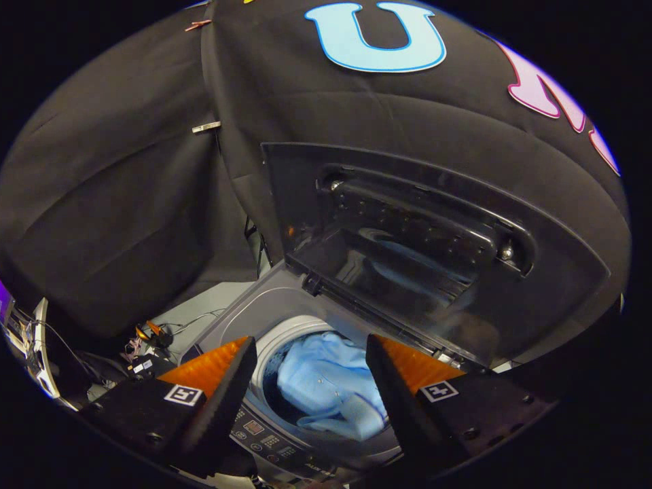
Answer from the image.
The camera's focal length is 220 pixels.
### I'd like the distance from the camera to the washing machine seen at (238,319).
Close to 303 mm.

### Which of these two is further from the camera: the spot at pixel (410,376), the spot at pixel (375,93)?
The spot at pixel (375,93) is farther.

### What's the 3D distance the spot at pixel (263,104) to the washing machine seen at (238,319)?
Roughly 704 mm.

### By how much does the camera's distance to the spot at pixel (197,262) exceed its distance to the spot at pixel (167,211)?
Estimated 291 mm.

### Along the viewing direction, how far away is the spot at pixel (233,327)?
Roughly 295 mm.

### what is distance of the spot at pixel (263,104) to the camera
Close to 559 mm.

